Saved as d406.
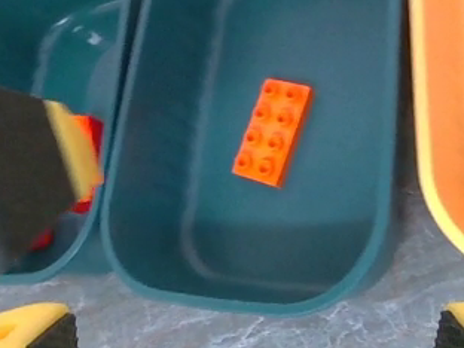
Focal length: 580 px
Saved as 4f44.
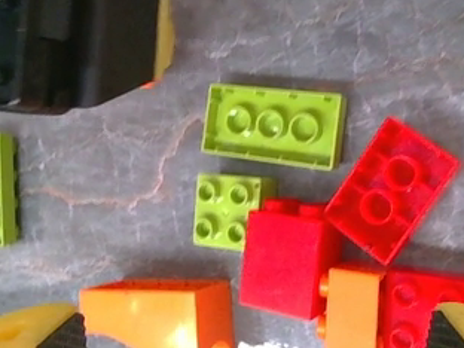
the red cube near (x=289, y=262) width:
35 millimetres.
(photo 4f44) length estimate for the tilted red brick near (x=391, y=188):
48 millimetres.
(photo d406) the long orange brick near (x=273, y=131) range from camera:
354 millimetres.
